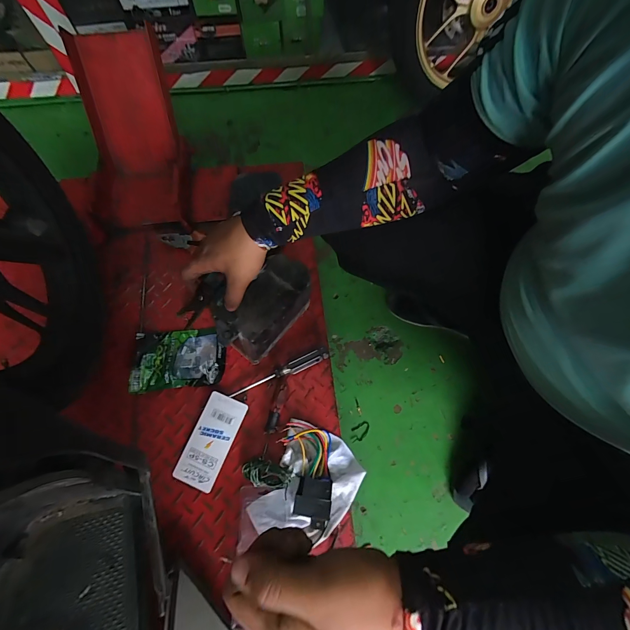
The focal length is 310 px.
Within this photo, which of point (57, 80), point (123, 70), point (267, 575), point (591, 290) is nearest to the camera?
point (267, 575)

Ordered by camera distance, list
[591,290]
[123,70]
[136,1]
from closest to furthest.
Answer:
1. [591,290]
2. [123,70]
3. [136,1]

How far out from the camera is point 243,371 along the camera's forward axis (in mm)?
567

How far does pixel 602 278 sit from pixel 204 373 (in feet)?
1.79

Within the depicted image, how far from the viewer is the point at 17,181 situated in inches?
18.94

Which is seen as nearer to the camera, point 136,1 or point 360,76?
point 136,1

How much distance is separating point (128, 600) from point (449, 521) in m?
0.59

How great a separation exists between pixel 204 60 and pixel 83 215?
70.6cm

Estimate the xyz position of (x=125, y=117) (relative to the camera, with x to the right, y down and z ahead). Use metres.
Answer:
(-0.395, -0.412, 0.650)

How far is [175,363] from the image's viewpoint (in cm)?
55.8

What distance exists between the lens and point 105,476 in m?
0.25

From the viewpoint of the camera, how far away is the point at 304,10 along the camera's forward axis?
0.90 meters

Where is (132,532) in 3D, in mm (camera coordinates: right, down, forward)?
(-156, 185, 265)

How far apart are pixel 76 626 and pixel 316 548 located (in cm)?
31.7

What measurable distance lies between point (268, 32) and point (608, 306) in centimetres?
114.2

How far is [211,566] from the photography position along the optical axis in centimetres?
46.8

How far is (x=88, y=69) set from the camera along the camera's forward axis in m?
0.57

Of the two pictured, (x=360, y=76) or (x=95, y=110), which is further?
(x=360, y=76)

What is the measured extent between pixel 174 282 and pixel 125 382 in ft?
0.68

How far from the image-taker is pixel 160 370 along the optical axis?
0.56 metres

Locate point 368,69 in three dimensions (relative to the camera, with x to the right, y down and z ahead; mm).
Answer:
(183, -833, 1056)

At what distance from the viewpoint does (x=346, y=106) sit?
3.497 feet
